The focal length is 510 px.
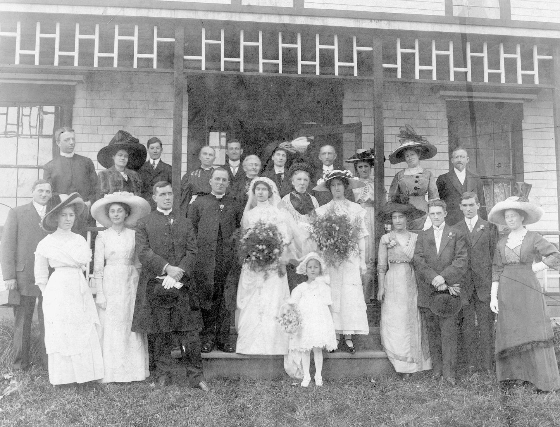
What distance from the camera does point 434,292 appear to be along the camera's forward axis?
5281 mm

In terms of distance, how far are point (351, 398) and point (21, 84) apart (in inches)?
270

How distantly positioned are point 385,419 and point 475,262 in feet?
6.57

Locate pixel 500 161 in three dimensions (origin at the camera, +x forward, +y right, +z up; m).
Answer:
(9.10, 3.93, 0.92)

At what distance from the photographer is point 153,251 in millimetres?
4984

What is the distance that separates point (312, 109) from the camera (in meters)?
8.91

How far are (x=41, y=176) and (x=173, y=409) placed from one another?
507 cm

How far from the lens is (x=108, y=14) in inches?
239

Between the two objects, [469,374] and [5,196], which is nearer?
[469,374]

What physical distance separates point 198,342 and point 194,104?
4761 mm

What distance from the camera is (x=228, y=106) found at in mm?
8602

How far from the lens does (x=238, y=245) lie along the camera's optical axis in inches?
209

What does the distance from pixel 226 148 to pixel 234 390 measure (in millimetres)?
4714

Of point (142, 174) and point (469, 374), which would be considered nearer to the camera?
point (469, 374)

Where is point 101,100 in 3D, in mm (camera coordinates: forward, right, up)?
(8320, -2898, 1836)

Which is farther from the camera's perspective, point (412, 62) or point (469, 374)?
point (412, 62)

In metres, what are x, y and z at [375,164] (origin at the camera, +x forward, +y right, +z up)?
(6.30, 1.18, 0.60)

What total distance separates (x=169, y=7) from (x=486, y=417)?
551 cm

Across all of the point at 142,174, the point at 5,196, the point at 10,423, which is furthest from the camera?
the point at 5,196

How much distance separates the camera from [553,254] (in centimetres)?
496

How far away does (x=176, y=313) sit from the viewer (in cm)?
491

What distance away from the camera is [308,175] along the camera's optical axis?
5766mm

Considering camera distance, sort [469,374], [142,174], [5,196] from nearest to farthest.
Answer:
[469,374]
[142,174]
[5,196]
